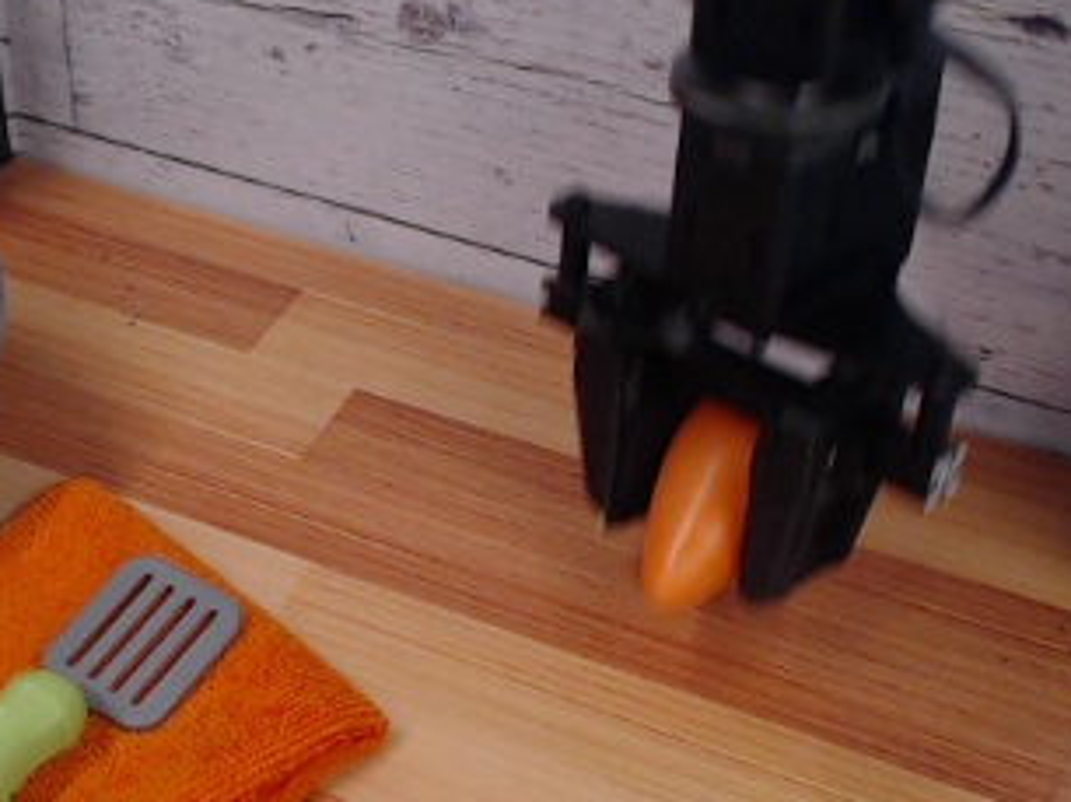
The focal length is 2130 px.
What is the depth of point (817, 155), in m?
0.40
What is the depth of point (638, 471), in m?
0.47
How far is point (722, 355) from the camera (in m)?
0.44
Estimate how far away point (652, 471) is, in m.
0.47
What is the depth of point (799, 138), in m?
0.39
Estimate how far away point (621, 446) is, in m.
0.46
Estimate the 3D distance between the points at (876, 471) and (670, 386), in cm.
5.9
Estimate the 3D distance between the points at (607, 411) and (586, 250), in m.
0.04
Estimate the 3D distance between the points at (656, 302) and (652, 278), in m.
0.02
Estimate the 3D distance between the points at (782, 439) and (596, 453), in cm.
5.5
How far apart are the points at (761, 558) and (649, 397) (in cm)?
4.4
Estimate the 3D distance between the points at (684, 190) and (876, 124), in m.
0.04
